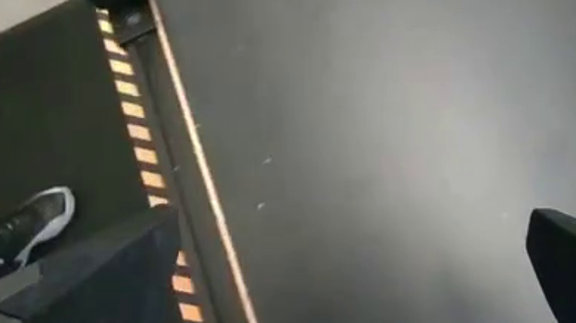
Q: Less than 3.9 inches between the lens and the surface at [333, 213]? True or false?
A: false
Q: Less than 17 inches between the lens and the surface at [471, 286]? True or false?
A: true
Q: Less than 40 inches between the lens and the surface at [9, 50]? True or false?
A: false
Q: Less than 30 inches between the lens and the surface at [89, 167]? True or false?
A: false
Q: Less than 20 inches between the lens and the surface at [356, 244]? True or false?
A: true
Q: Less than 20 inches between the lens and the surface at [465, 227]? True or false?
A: true
